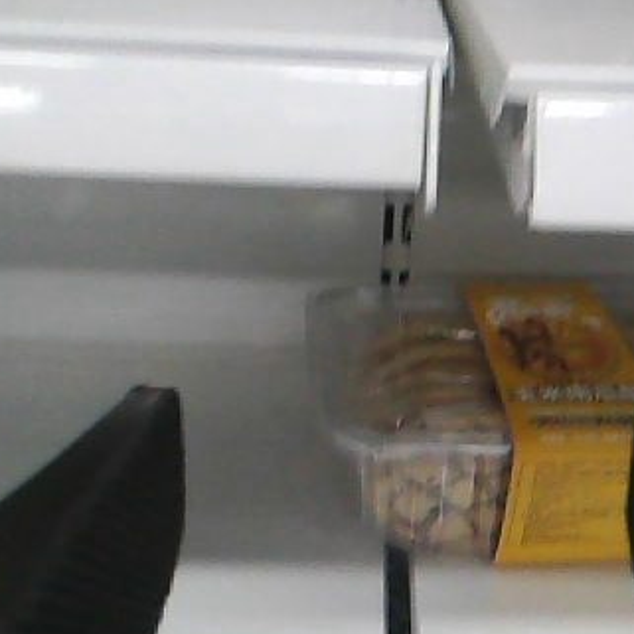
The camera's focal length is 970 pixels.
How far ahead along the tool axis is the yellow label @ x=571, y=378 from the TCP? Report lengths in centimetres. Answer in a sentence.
Ignoring sideways offset, the yellow label @ x=571, y=378 is ahead of the fingertips along the approach axis by 30.1 cm.
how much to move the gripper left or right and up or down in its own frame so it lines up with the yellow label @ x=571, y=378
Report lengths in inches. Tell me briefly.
It's 3.2 in right and 6.7 in down.
